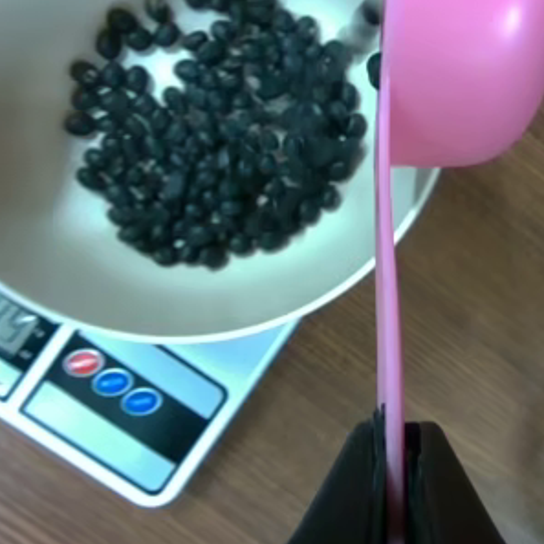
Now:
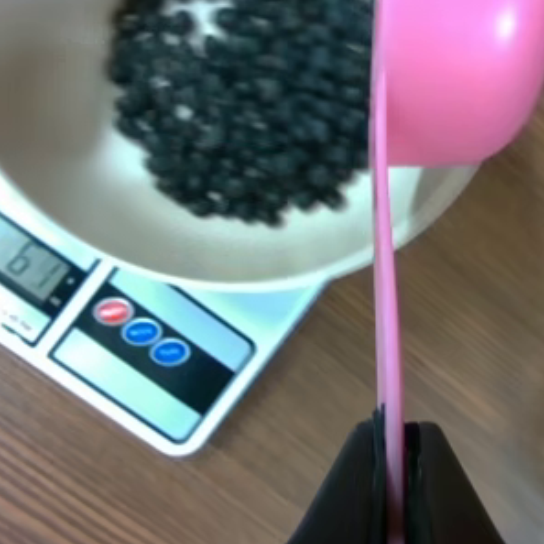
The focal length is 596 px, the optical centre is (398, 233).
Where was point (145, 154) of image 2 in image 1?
[108, 206]
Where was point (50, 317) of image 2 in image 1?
[20, 371]
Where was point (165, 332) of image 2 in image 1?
[136, 382]
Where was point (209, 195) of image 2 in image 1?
[173, 243]
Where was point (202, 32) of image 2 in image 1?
[161, 84]
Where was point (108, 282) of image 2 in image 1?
[78, 334]
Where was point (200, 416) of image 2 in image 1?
[175, 466]
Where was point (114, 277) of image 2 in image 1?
[84, 328]
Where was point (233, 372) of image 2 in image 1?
[206, 420]
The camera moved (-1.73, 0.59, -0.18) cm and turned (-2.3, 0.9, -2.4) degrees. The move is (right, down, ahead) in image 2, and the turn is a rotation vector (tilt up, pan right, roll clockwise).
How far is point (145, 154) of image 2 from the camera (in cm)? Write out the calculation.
Same point in image 1: (108, 206)
Lens distortion: small
Corrected for the turn = (108, 206) rotated by (2.3, -0.9, 2.4) degrees = (97, 169)
Parallax in x = 97 - 145 = -48 px
Pixels from centre = 97 - 398 = -301 px
Depth = (focal length × move right - pixels from centre × move ahead) / parallax = (596 × (-1.73) - (-301) × (-0.18)) / (-48) = (-1031.08 - 54.18) / (-48) = -1085.26 / (-48) = 22.6 cm
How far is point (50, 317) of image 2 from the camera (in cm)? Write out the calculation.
Same point in image 1: (20, 371)
Lens distortion: small
Corrected for the turn = (20, 371) rotated by (2.3, -0.9, 2.4) degrees = (5, 331)
Parallax in x = 5 - 50 = -45 px
Pixels from centre = 5 - 398 = -393 px
Depth = (focal length × move right - pixels from centre × move ahead) / parallax = (596 × (-1.73) - (-393) × (-0.18)) / (-45) = (-1031.08 - 70.74) / (-45) = -1101.82 / (-45) = 24.5 cm
